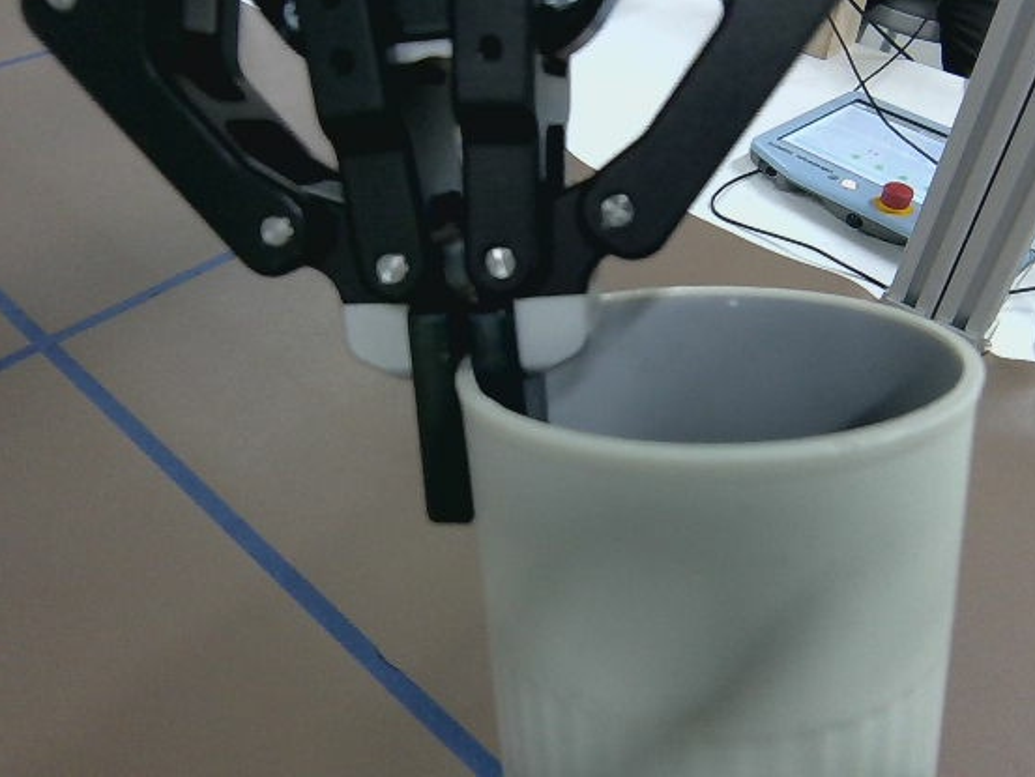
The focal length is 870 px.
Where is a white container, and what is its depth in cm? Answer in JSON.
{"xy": [721, 538], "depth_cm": 11.2}
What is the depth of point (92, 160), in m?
0.68
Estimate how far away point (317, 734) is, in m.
0.35
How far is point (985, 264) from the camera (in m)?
0.51
